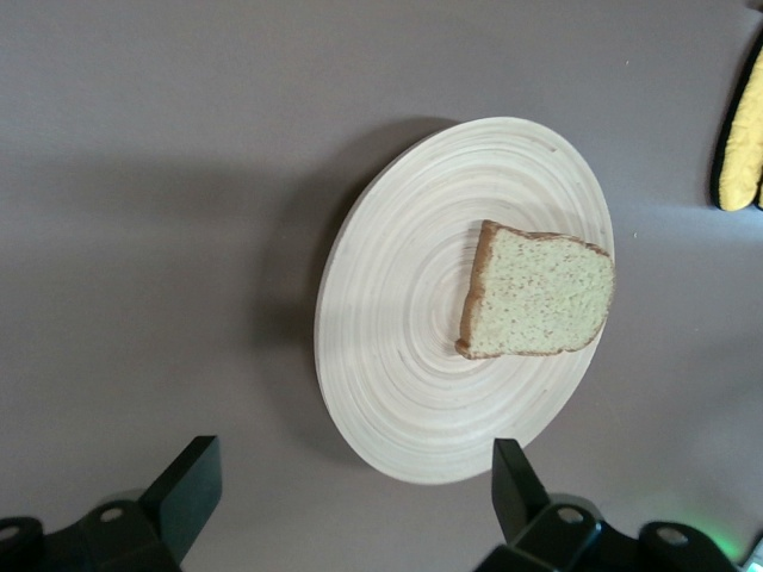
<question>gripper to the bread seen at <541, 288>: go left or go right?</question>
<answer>right</answer>
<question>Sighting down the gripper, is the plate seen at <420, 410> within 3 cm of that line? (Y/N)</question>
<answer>N</answer>
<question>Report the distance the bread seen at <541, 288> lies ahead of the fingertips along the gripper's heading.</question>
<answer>approx. 25 cm</answer>
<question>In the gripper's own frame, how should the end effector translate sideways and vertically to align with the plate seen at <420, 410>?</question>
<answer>4 cm to the right, 6 cm down</answer>
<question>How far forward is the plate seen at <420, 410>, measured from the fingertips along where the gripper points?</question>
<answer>approx. 23 cm</answer>
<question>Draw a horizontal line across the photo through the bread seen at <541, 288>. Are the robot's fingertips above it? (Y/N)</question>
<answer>N</answer>
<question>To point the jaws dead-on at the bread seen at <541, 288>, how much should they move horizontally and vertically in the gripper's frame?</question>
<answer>15 cm to the right, 4 cm up</answer>
